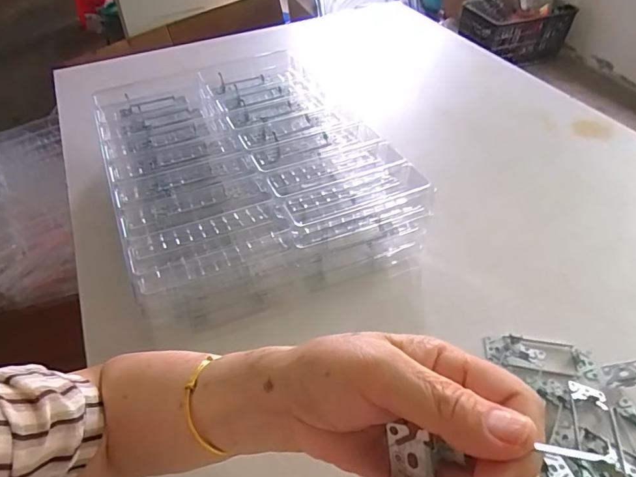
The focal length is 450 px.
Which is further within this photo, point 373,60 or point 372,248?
point 373,60

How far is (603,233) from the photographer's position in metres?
0.61

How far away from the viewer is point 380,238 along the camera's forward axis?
1.754ft

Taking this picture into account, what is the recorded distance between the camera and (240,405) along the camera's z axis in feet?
0.88

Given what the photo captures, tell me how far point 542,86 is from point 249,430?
35.04 inches

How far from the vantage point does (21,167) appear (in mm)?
935

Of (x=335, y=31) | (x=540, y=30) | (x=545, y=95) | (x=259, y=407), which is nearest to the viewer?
(x=259, y=407)

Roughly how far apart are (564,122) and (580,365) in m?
0.48

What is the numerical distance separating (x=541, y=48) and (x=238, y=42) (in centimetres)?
189.2

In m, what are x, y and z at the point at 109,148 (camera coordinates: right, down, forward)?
(-0.282, -0.122, 0.580)

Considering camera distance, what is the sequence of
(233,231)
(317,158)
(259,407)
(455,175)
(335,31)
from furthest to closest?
(335,31), (455,175), (317,158), (233,231), (259,407)

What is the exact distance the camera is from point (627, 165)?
2.342 ft

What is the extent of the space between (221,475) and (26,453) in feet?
0.60

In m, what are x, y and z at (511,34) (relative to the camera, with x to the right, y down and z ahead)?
(0.904, -0.961, 2.200)

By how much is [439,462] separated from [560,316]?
0.40 meters

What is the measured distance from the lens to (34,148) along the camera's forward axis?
96.6 cm

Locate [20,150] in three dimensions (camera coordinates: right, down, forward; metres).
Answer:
(-0.681, -0.201, 0.967)

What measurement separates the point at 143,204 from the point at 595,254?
0.56 meters

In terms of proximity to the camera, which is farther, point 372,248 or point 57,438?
point 372,248

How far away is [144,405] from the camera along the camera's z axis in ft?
1.07

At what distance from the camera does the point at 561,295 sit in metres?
0.56

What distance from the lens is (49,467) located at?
0.28 meters

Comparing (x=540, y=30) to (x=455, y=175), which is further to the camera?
(x=540, y=30)
